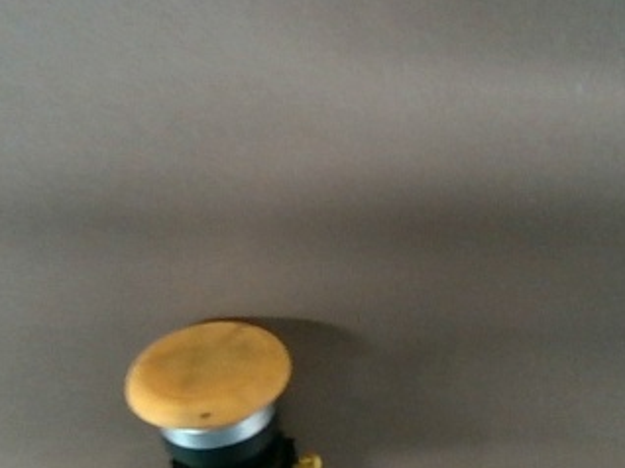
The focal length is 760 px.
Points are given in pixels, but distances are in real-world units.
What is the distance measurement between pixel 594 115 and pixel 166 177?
9.8cm

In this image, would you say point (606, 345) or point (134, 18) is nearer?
point (134, 18)

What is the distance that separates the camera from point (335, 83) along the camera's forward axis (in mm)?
171

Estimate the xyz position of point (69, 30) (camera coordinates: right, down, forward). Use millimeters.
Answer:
(-51, -42, 168)

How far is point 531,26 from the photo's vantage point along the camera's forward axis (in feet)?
0.54

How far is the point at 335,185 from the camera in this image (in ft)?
0.59

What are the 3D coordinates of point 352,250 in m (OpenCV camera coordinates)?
(0.010, 0.004, 0.186)

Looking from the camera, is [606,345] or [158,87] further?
[606,345]

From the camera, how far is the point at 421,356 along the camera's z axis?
197 millimetres

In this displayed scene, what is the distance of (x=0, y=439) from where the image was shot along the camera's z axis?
0.21 m

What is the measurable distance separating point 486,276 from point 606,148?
0.133ft

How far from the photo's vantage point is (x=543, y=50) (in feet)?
0.55

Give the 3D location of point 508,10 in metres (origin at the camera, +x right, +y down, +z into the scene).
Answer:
(0.041, -0.046, 0.164)

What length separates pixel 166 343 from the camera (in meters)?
0.19

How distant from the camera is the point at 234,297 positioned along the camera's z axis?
0.630ft

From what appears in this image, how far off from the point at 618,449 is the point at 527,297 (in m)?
0.06

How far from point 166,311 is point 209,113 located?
0.172 feet

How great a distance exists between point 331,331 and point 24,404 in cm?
8.7

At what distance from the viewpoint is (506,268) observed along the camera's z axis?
0.613 ft

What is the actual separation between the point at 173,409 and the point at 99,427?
50 millimetres
